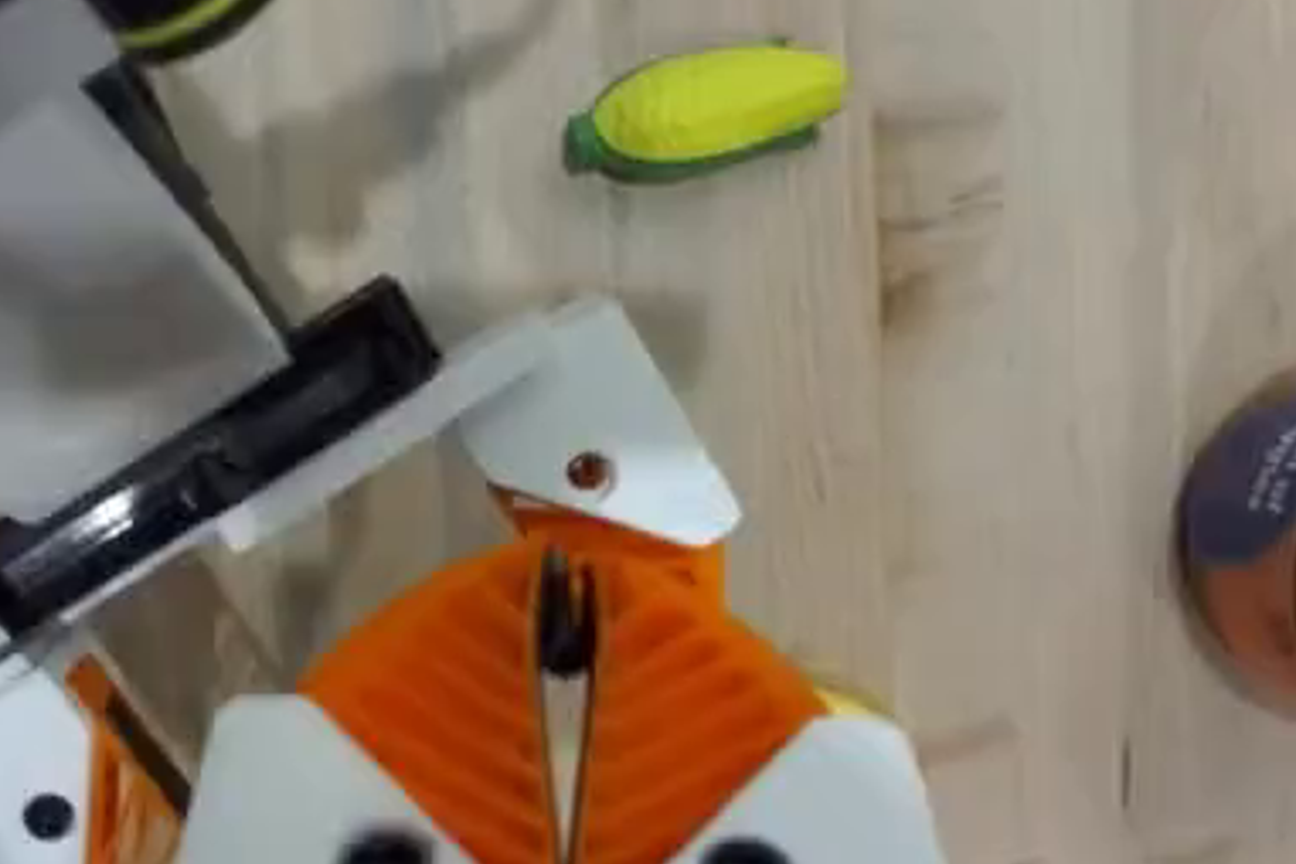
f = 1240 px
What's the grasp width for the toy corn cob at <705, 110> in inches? ~1.4 in
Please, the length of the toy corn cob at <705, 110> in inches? ~3.6 in
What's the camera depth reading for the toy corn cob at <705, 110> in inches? ~15.1 in
